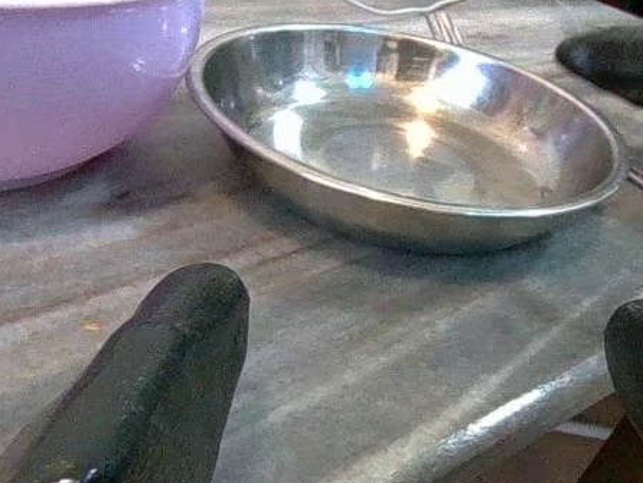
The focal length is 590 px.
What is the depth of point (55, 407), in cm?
6.3
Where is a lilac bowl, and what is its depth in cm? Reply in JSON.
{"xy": [64, 28], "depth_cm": 12.6}
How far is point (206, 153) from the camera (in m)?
0.207
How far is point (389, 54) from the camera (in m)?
0.265
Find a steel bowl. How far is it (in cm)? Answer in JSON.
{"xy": [407, 142], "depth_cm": 24.4}
